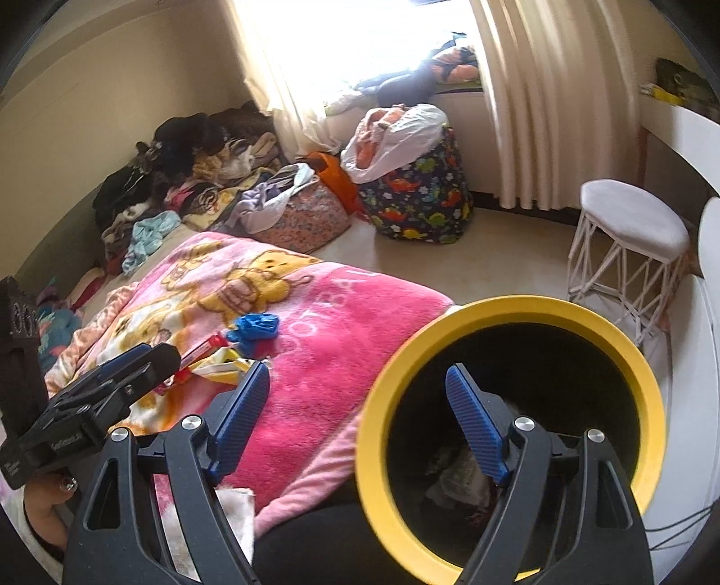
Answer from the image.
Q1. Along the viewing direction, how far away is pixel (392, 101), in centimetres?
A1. ~115 centimetres

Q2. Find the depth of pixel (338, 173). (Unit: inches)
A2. ~62 inches

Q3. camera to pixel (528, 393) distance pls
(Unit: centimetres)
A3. ~28 centimetres

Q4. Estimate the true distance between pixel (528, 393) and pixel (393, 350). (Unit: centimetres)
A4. ~18 centimetres

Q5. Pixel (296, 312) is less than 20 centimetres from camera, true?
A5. No

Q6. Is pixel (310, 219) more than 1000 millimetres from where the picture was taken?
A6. Yes

